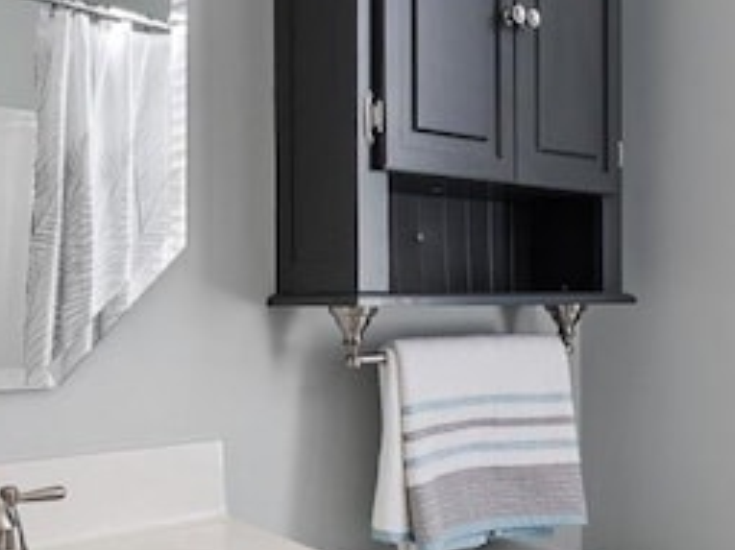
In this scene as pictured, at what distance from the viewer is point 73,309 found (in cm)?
112

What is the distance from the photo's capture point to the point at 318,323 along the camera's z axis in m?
1.38

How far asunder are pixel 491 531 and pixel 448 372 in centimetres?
24

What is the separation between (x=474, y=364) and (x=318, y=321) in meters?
0.25

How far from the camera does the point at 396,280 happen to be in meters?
1.45

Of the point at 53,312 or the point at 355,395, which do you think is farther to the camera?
the point at 355,395

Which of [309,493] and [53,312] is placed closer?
[53,312]

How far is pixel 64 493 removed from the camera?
1.03m

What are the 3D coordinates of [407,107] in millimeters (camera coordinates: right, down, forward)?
(49, -218, 1217)

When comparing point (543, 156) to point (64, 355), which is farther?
point (543, 156)

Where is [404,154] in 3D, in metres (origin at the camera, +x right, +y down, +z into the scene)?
(0.05, -0.16, 1.21)

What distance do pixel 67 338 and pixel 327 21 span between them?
545 mm

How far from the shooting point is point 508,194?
158 centimetres

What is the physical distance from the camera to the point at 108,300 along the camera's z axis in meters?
1.15

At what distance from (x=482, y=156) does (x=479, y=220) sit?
267mm

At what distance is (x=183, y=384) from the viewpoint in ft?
4.03

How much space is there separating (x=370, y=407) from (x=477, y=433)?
171 mm

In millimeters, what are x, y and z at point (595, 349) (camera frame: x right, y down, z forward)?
(422, 144, 1755)

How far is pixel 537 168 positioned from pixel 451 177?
17 cm

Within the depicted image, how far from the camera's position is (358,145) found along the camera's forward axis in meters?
1.19

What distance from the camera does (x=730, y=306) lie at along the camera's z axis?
5.12ft
